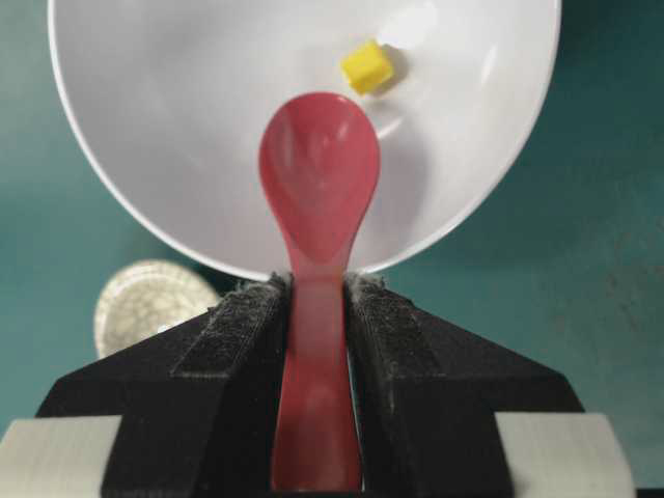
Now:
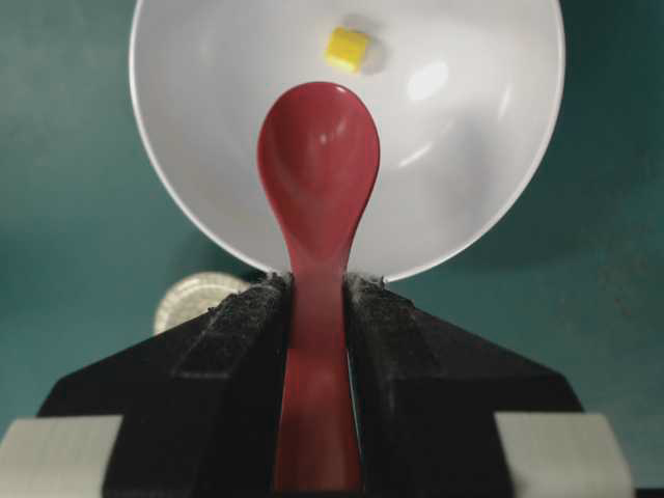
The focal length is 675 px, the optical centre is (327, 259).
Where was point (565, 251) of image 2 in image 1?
[564, 246]
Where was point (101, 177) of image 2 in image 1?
[45, 152]
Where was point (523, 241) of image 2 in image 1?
[514, 233]
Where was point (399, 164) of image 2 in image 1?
hidden
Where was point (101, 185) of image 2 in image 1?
[45, 160]
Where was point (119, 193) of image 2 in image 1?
[65, 170]
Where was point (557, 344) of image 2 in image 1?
[553, 355]
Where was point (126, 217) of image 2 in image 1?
[72, 197]
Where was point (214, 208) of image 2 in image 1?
[143, 184]
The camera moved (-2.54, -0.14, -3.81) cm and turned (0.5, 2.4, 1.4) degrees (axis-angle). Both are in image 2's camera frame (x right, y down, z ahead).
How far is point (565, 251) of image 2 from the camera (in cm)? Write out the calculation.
Same point in image 1: (564, 246)
Lens distortion: small
Corrected for the turn = (564, 246) rotated by (-0.5, -2.4, -1.4) degrees = (532, 247)
Disparity in x = 532 - 565 = -33 px
Pixels from centre = 532 - 327 = 205 px
Depth = (focal length * move right - pixels from centre * move ahead) / disparity = (675 * (-2.54) - 205 * (-3.81)) / (-33) = (-1714.5 - (-781.05)) / (-33) = -933.45 / (-33) = 28.3 cm
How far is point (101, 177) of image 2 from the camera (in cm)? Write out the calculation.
Same point in image 1: (45, 152)
Lens distortion: small
Corrected for the turn = (45, 152) rotated by (-0.5, -2.4, -1.4) degrees = (9, 163)
Disparity in x = 9 - 101 = -92 px
Pixels from centre = 9 - 327 = -318 px
Depth = (focal length * move right - pixels from centre * move ahead) / disparity = (675 * (-2.54) - (-318) * (-3.81)) / (-92) = (-1714.5 - 1211.58) / (-92) = -2926.08 / (-92) = 31.8 cm
